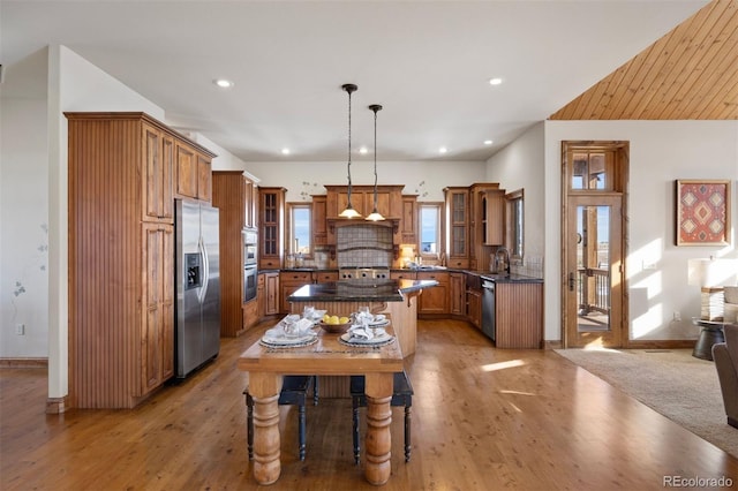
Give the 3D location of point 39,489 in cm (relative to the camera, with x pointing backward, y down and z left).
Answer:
(-214, 136, 184)

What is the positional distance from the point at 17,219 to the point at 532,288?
20.0 feet

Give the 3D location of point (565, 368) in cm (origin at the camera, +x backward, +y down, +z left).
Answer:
(-422, 135, -216)

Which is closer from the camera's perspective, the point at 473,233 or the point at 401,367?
the point at 401,367

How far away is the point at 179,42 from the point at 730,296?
631cm

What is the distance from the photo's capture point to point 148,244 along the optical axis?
3297 mm

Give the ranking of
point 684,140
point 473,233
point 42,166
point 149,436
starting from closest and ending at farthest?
point 149,436
point 42,166
point 684,140
point 473,233

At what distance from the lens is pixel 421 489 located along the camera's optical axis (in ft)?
6.99

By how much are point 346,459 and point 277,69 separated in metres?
3.28

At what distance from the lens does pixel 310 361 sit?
6.82ft

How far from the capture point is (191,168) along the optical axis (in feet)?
13.4

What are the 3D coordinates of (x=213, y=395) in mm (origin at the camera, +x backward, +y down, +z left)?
(-3496, 1371, 1413)

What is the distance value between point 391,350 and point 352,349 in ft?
0.75

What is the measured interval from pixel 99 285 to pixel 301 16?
267 centimetres

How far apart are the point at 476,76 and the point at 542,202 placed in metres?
2.11

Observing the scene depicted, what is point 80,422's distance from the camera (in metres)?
2.95

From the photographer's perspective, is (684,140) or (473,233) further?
(473,233)

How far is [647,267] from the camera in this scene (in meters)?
5.00

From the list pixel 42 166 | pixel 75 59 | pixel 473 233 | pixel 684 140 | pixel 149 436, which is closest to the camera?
pixel 149 436

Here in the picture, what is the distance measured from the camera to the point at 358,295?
11.9ft

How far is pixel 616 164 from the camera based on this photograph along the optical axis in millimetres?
5121

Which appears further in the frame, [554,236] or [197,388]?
[554,236]

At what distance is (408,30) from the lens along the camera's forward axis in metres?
2.92
